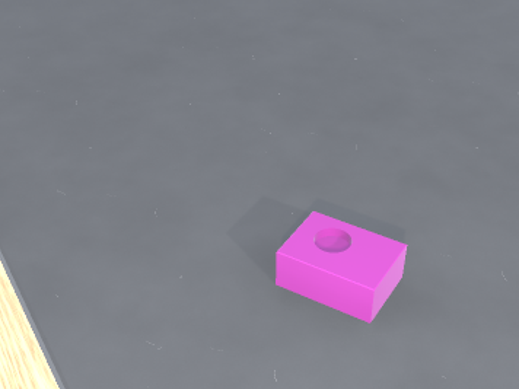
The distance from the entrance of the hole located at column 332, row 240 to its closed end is 0.6cm.
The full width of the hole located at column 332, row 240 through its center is 2.2cm.
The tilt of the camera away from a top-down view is 53 deg.
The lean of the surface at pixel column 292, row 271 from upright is 0 deg.
